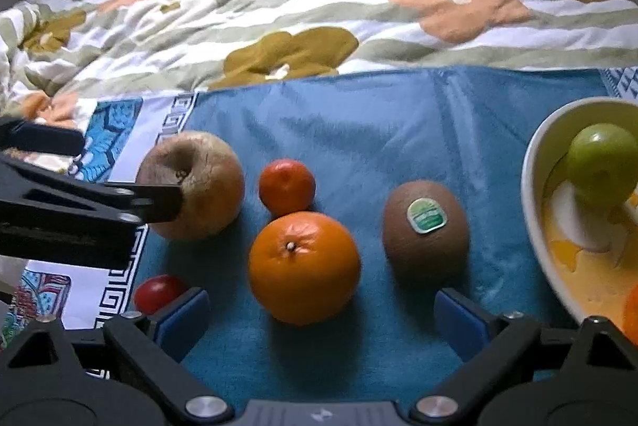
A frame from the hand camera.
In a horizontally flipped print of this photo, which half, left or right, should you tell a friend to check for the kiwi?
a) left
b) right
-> a
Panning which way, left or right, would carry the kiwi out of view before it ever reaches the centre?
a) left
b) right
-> a
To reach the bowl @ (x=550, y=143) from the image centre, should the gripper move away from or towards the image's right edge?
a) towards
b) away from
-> a
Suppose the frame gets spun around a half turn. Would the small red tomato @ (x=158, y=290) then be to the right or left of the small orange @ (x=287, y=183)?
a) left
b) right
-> b
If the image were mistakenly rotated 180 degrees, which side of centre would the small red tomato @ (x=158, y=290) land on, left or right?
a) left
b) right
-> b
